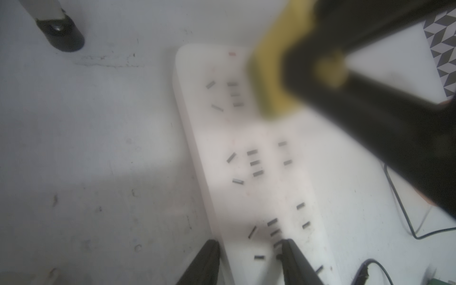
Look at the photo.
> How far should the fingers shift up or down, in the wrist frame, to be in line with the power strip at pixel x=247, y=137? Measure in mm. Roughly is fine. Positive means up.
+47
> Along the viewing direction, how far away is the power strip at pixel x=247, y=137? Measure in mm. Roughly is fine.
101
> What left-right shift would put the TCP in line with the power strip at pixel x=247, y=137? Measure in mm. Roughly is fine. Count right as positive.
+8
